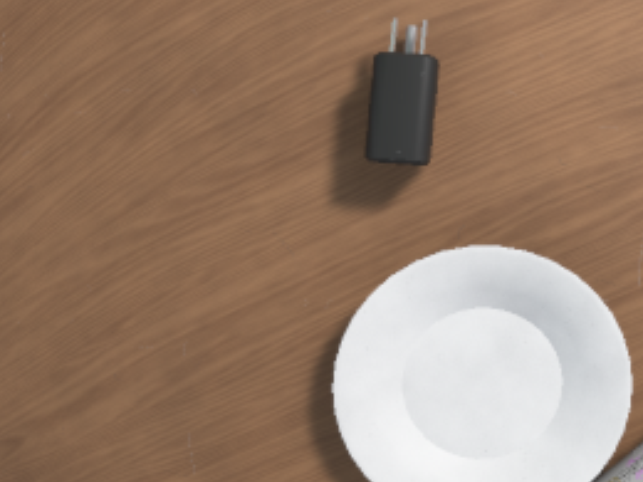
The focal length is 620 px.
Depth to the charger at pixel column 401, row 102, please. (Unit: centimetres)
25.3

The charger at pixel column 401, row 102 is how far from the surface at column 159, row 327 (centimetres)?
16.8

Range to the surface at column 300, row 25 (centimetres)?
28.5

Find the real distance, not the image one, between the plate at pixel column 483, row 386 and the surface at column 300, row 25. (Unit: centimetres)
19.4

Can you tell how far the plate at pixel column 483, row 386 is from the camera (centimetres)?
28.1

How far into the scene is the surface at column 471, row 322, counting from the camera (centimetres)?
27.9

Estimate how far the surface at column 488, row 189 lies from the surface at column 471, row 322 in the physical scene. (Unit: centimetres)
6.3

